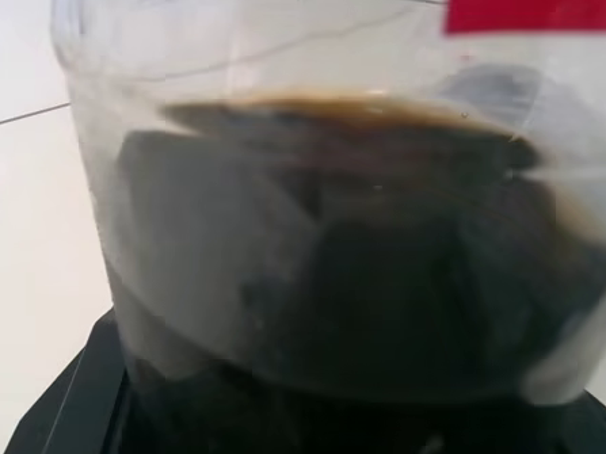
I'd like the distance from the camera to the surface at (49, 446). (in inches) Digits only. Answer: 2.3
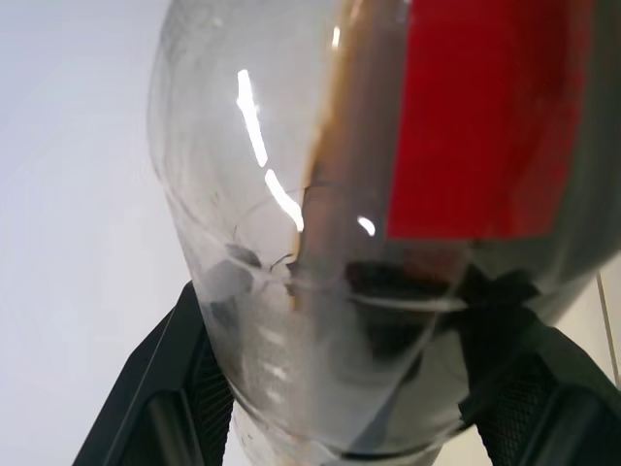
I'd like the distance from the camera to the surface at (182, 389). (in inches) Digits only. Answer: 2.5
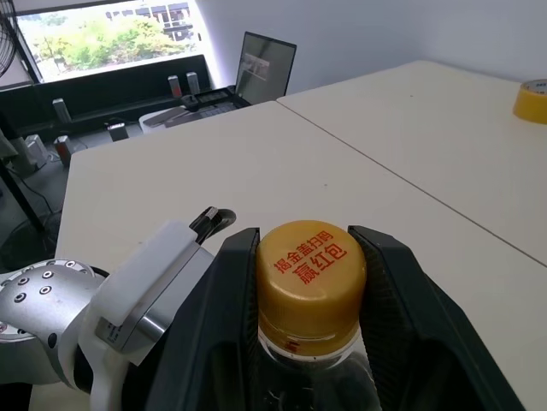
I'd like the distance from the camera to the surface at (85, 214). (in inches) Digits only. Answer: 16.5
